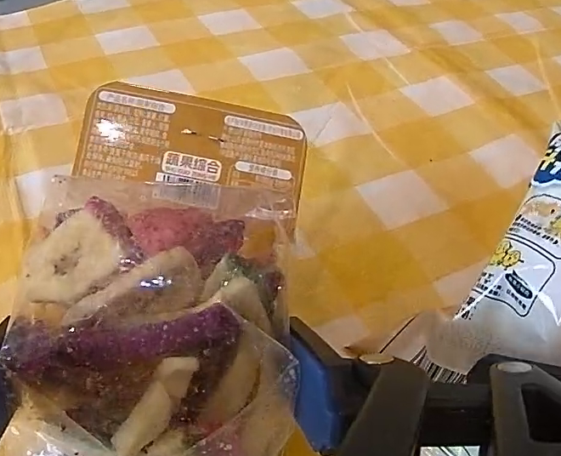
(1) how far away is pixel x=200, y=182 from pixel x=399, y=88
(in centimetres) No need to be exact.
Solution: approx 18 centimetres
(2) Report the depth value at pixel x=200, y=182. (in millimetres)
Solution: It's 166 millimetres away.
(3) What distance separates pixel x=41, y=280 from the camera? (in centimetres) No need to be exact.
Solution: I'd say 13 centimetres.
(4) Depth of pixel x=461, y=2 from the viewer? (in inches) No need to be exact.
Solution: Depth: 16 inches.
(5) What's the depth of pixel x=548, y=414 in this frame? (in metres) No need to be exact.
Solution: I'd estimate 0.09 metres.
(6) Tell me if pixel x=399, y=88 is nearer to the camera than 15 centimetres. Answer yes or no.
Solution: No.
